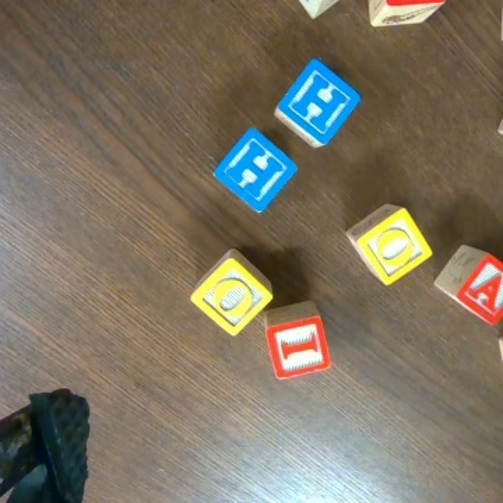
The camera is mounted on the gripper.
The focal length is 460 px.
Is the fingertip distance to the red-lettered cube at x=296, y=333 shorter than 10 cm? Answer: No.
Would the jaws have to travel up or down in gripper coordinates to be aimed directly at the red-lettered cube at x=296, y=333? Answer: Down.
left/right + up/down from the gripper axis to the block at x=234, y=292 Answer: 3.8 cm to the left / 4.7 cm down.
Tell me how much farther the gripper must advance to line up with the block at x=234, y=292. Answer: About 12.6 cm.
